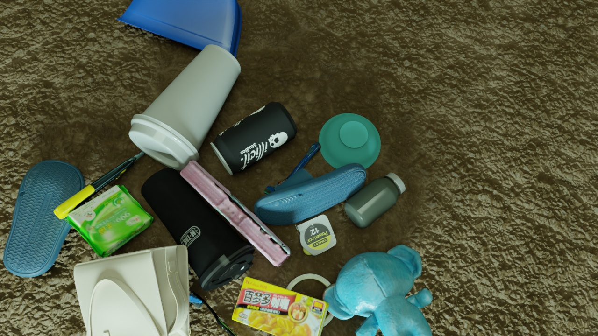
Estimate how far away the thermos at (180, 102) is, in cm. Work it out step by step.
Edges: (216, 44), (157, 161)
True size across the view: about 23.9 cm
Size in pixels = sqrt((216 - 157)^2 + (161 - 44)^2) = 131 px
Focal length: about 430 px
Depth = focal length * true size / size in pixels = 430 * 23.9 / 131 = 78.5 cm
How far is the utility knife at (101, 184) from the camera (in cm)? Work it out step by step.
Edges: (56, 215), (141, 151)
True size across the view: about 18.9 cm
Size in pixels = sqrt((141 - 56)^2 + (215 - 151)^2) = 106 px
Depth = focal length * true size / size in pixels = 430 * 18.9 / 106 = 76.7 cm
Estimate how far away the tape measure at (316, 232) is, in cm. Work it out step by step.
Edges: (309, 220), (323, 252)
True size across the view: about 6.4 cm
Size in pixels = sqrt((323 - 309)^2 + (252 - 220)^2) = 35 px
Depth = focal length * true size / size in pixels = 430 * 6.4 / 35 = 78.6 cm
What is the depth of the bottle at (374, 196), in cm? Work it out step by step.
Edges: (350, 220), (401, 179)
True size across the view: about 11.8 cm
Size in pixels = sqrt((401 - 350)^2 + (220 - 179)^2) = 65 px
Depth = focal length * true size / size in pixels = 430 * 11.8 / 65 = 78.1 cm
